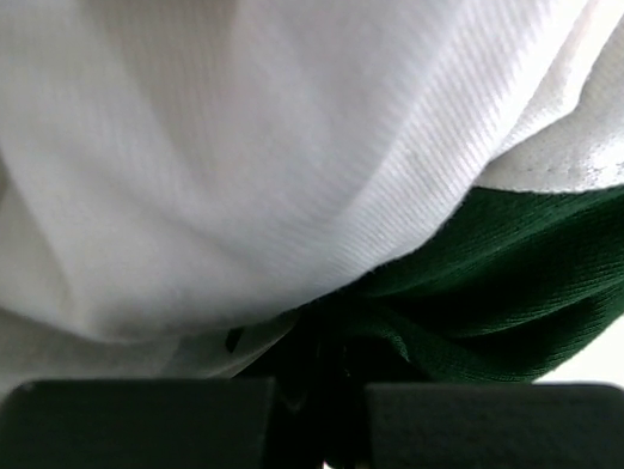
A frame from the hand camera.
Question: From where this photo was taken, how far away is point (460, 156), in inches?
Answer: 2.8 inches

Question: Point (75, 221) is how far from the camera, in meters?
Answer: 0.085 meters

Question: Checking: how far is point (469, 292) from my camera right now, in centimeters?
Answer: 10.8 centimeters

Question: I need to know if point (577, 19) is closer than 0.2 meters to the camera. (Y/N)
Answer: Y

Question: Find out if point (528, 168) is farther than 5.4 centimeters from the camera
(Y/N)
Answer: Y

